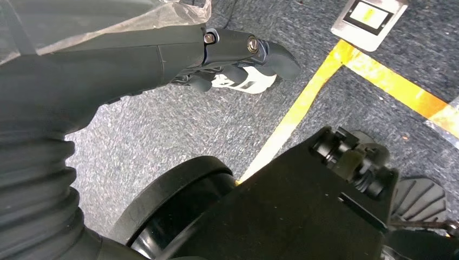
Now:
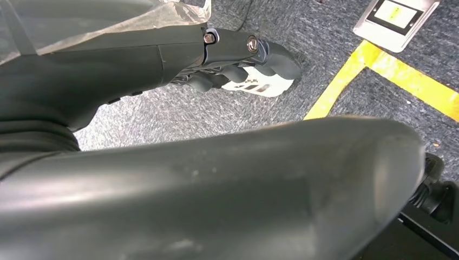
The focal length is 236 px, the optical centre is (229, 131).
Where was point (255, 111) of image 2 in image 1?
[240, 108]
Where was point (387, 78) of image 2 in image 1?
[362, 75]
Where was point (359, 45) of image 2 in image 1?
[337, 44]
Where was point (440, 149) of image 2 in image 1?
[409, 142]
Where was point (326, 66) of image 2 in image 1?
[306, 64]
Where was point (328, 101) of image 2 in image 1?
[308, 97]
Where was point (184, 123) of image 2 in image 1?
[172, 119]
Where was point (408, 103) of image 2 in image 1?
[381, 99]
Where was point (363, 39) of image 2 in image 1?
[340, 39]
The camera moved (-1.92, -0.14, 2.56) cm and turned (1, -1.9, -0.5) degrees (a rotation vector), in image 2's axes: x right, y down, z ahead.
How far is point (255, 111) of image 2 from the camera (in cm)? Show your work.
In image 1: (240, 108)
Lens distortion: small
Without the rotation = (240, 108) rotated by (-1, 1.9, 0.5) degrees = (248, 112)
Disparity in x = 248 - 255 = -7 px, too small to triangulate
Depth ≈ 74.2 cm
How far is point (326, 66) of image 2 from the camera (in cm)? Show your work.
In image 1: (306, 64)
Lens distortion: small
Without the rotation = (306, 64) rotated by (-1, 1.9, 0.5) degrees = (315, 68)
Disparity in x = 315 - 326 = -11 px
Pixels from centre = 315 - 229 = 86 px
Depth = (focal length · move right - pixels from centre · move ahead) / disparity = (236 · (-1.92) - 86 · 2.56) / (-11) = (-453.12 - 220.16) / (-11) = -673.28 / (-11) = 61.2 cm
